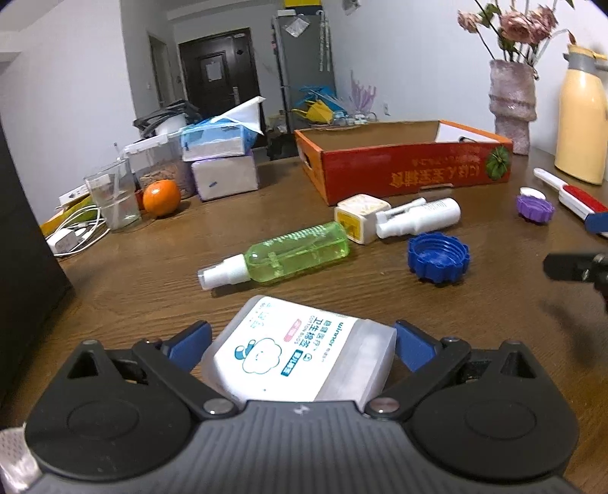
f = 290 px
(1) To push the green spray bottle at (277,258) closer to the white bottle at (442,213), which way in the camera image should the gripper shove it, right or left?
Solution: right
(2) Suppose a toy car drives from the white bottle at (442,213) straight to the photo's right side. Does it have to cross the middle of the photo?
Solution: no
